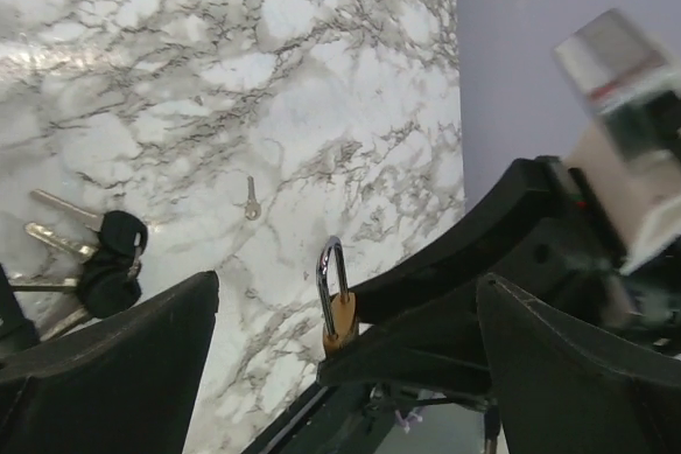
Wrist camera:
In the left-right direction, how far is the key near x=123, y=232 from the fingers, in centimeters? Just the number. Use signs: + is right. -13.2
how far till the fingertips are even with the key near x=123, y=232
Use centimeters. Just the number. 8.0
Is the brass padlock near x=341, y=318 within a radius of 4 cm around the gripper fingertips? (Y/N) N
